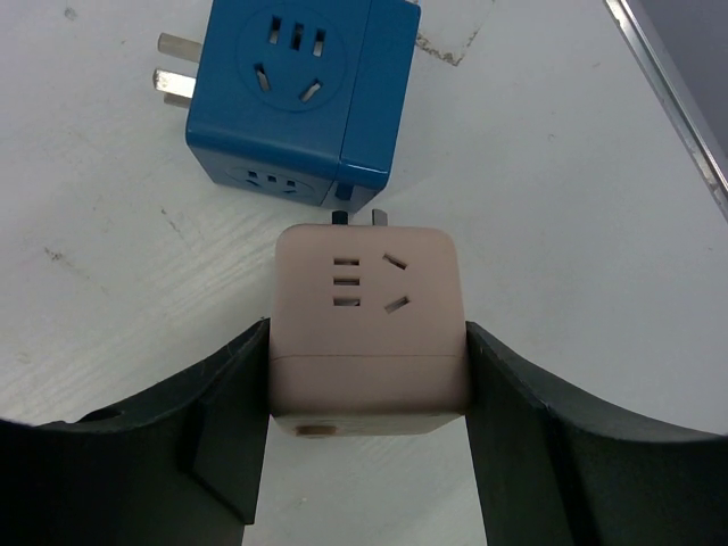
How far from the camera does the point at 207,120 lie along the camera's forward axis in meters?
0.120

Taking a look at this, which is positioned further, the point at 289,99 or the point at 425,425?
the point at 425,425

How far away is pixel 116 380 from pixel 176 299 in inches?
1.48

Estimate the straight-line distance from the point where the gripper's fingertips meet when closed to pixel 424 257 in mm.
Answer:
34

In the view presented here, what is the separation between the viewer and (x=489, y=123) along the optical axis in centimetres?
20.1

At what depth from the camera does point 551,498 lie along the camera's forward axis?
0.072 meters

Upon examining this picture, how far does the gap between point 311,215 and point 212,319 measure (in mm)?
57

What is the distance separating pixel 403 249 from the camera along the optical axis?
133 millimetres

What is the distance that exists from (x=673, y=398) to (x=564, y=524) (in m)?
0.193

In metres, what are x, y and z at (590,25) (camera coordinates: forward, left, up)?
(0.213, -0.105, 0.123)

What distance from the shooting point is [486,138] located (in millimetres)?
201

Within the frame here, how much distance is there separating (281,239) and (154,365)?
82 mm

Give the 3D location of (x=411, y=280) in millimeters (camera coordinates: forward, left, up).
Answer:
(130, -11, 0)

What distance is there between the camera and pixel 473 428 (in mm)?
129

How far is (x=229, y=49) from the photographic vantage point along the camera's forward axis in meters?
0.122

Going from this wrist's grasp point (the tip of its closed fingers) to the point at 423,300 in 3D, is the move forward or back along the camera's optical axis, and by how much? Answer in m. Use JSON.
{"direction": "back", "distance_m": 0.021}

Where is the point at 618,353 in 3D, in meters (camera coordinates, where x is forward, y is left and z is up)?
(0.214, -0.118, -0.035)

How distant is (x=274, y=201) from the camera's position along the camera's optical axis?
0.596ft

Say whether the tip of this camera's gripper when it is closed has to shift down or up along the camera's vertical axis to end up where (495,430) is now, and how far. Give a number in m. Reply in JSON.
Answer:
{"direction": "down", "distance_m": 0.017}

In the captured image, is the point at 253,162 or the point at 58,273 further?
the point at 58,273

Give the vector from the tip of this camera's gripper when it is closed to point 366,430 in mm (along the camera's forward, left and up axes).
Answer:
(1, 1, -33)

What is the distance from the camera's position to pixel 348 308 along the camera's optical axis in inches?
4.94

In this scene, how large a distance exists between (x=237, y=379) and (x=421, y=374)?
4.8 centimetres

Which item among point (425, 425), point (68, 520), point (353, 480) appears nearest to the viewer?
point (68, 520)

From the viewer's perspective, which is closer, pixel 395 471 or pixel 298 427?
pixel 298 427

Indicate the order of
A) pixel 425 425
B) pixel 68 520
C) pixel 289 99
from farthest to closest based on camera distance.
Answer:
pixel 425 425 > pixel 289 99 > pixel 68 520
